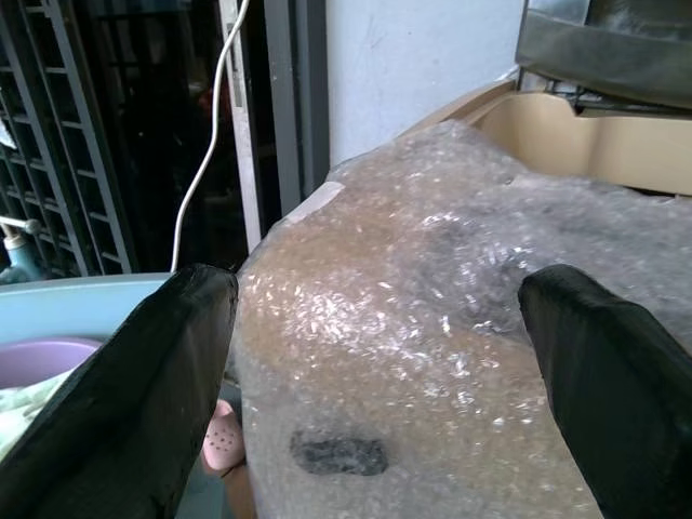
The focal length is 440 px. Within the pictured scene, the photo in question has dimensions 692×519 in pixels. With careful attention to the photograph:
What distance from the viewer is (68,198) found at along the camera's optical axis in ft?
4.317

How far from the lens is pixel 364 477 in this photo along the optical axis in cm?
18.5

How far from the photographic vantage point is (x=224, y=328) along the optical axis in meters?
0.096

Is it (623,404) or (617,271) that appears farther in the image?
(617,271)

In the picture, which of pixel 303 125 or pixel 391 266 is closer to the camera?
pixel 391 266

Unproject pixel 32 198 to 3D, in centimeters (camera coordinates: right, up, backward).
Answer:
(-101.7, 17.8, -141.8)

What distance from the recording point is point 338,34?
0.700 meters

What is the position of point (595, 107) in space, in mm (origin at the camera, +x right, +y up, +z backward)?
(246, 144, -430)

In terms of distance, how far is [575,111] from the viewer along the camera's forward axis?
0.428 m

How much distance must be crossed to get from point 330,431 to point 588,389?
136 mm

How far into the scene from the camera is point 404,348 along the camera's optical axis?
166 millimetres

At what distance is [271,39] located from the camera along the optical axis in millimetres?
697

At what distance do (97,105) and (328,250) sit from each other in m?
1.244

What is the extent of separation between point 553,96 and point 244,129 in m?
0.761

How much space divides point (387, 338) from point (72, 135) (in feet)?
4.485

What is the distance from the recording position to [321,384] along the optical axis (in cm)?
18.8

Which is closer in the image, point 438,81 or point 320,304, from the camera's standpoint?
point 320,304

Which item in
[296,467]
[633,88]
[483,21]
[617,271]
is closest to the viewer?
[617,271]

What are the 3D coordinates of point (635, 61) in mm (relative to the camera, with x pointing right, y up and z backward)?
(261, 173, -393)

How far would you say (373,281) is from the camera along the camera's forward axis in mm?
183

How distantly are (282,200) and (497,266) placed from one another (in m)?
0.698

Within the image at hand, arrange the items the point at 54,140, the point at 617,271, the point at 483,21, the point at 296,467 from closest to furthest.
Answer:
the point at 617,271, the point at 296,467, the point at 483,21, the point at 54,140

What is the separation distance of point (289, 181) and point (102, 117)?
0.733 metres
